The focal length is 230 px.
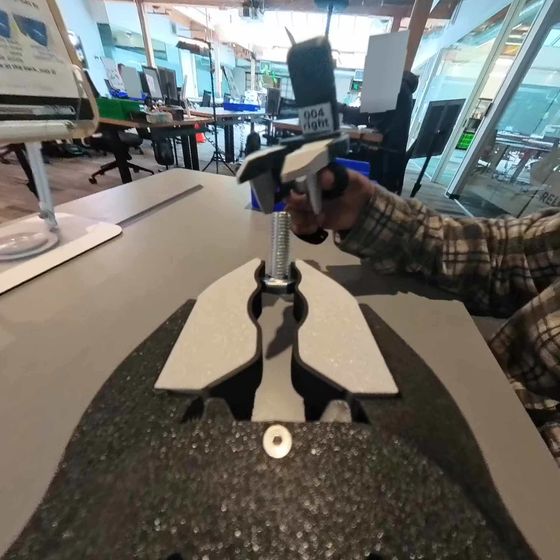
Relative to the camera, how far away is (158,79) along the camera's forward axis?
2811 millimetres

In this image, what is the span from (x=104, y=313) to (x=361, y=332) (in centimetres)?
29.4

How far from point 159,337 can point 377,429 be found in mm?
68

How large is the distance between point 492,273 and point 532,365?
128 millimetres

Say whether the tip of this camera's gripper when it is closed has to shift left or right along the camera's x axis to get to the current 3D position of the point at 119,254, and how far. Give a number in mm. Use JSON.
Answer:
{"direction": "left", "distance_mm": 247}

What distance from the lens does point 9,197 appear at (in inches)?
86.56

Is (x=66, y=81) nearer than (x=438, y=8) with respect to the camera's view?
Yes

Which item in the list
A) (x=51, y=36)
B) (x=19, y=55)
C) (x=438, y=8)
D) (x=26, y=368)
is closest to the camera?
(x=26, y=368)

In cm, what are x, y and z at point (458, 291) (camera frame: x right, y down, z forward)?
(27.1, 1.8, 35.7)

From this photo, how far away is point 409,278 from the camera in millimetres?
386

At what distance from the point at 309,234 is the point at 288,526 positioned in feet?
0.927

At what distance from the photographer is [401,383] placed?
0.215ft

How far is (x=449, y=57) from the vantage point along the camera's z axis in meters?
4.727

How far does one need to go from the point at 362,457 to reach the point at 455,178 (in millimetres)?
4626

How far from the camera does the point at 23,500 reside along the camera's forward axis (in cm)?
14.4

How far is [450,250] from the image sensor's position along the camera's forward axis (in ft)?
1.109

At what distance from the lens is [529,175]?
2481 mm

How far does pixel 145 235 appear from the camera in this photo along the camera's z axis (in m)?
0.416

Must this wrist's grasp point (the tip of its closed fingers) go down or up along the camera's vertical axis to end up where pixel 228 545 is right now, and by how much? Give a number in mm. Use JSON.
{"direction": "down", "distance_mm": 52}

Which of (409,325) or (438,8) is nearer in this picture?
(409,325)

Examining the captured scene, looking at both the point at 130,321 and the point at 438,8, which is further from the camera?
the point at 438,8

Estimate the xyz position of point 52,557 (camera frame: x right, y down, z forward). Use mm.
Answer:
(-34, 42, 36)

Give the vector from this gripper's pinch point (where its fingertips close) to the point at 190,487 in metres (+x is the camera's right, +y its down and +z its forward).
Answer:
(-0.016, 0.048, -0.101)

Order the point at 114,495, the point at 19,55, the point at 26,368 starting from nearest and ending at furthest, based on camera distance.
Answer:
1. the point at 114,495
2. the point at 26,368
3. the point at 19,55

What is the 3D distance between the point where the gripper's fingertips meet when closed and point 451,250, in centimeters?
31.6

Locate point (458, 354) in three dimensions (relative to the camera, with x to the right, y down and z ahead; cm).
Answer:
(20.4, 8.6, 26.9)

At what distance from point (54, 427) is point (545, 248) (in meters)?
0.544
